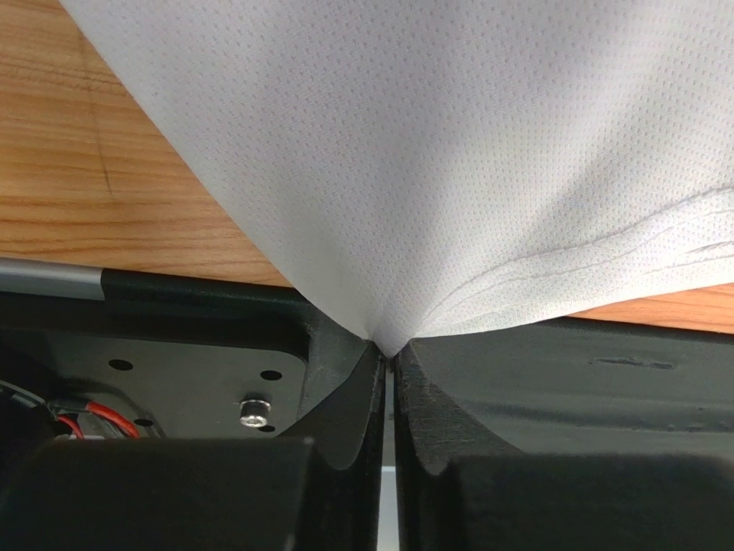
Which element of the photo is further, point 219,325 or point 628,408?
point 628,408

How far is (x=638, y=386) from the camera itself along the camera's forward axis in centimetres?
17.6

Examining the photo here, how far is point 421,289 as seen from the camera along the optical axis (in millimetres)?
120

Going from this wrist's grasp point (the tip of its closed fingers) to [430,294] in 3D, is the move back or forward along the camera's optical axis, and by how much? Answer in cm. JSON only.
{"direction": "back", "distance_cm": 2.7}

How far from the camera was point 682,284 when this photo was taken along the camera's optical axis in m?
0.128

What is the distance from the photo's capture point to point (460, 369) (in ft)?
0.533

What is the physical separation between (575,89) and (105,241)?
105 mm

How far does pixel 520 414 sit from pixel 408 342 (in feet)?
0.278

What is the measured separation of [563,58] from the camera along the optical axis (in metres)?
0.083

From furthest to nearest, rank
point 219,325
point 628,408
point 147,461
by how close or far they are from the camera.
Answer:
1. point 628,408
2. point 219,325
3. point 147,461

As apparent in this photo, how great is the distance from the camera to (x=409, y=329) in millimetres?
127

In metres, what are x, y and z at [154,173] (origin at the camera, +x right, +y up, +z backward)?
(-0.042, 0.020, -0.101)

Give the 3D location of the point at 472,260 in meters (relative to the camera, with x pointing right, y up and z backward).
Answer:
(0.026, 0.004, -0.118)

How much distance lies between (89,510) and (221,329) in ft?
0.353

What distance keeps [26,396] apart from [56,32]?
9.8cm

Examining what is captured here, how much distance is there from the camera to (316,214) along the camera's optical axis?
0.354 ft

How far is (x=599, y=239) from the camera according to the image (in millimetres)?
115

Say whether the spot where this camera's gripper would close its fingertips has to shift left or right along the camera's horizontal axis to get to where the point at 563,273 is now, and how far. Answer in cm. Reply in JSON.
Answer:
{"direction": "right", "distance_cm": 4.2}

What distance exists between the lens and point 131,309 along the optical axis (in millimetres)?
134

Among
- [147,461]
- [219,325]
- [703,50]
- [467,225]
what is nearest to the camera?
[147,461]

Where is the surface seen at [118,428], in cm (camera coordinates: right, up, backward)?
(-8.2, -5.0, -16.7)

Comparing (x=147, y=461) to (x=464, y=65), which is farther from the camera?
(x=464, y=65)

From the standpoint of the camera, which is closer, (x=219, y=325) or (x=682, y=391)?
(x=219, y=325)

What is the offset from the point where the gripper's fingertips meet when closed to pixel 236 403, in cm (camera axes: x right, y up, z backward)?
(-5.0, -2.2, -1.7)

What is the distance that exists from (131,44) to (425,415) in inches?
3.05

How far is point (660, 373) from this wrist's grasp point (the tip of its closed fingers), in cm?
10.1
